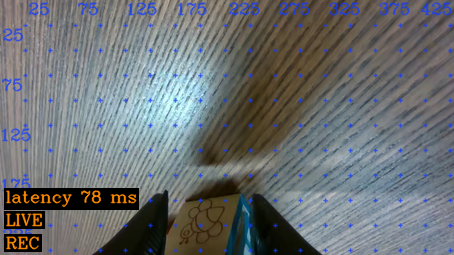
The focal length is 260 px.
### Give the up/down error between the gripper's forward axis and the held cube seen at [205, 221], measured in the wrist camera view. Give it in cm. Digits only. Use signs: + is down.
1.1

